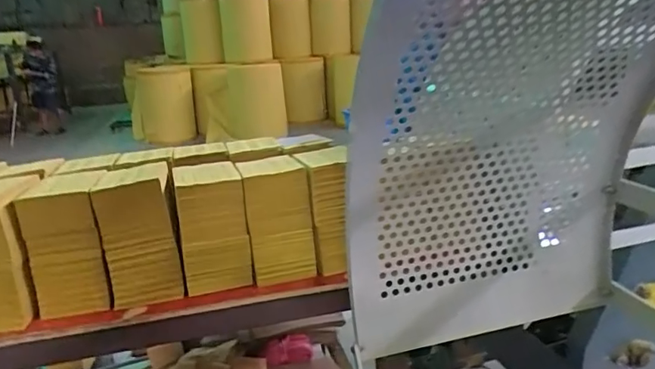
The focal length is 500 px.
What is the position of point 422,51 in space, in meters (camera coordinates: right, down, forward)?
(0.115, -0.162, 0.609)

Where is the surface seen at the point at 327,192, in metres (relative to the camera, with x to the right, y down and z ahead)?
(-0.001, 0.015, 0.936)

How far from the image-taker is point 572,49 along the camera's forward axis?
2.193ft

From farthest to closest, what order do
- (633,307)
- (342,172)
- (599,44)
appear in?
(633,307), (342,172), (599,44)

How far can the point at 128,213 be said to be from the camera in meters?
0.841

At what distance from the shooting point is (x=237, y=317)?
2.956 ft

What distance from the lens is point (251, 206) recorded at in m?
0.904

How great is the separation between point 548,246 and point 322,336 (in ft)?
2.369

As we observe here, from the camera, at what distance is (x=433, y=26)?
58.1 centimetres

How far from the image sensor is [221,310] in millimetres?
882

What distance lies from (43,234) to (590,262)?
0.924 metres

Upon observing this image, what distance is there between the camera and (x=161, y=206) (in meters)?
0.867

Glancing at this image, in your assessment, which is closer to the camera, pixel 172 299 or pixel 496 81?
pixel 496 81

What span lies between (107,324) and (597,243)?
0.842 meters

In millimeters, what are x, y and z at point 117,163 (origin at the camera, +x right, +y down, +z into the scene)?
(-412, -41, 987)

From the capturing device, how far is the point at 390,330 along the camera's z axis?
0.808 m

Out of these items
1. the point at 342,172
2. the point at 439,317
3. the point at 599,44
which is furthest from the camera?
the point at 342,172

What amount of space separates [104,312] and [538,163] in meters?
0.772

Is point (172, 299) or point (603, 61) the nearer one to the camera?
point (603, 61)

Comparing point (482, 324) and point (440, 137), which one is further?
point (482, 324)

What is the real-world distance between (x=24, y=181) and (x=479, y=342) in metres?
1.474

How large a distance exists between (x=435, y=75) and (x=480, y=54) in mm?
62

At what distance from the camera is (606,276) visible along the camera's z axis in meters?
0.875
